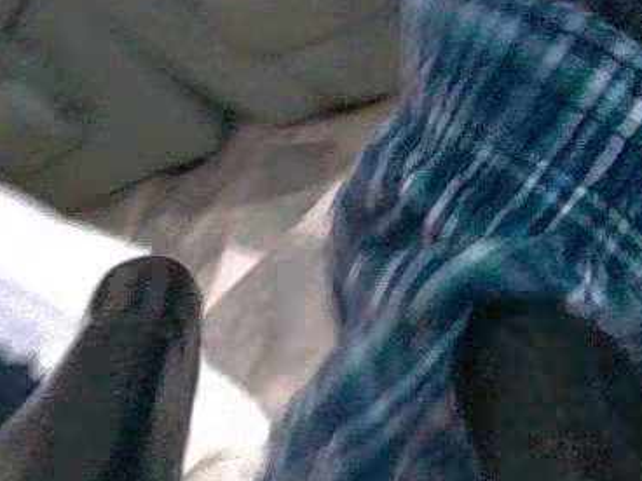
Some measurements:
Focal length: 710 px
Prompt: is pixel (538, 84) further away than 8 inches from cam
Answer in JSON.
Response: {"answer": false}

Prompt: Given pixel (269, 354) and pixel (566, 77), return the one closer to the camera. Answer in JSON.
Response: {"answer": "pixel (566, 77)"}

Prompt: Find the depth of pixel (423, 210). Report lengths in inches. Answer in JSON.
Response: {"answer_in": 4.4}

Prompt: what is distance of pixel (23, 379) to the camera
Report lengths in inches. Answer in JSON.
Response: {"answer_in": 28.7}

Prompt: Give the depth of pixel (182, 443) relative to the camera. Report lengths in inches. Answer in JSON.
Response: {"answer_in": 3.3}

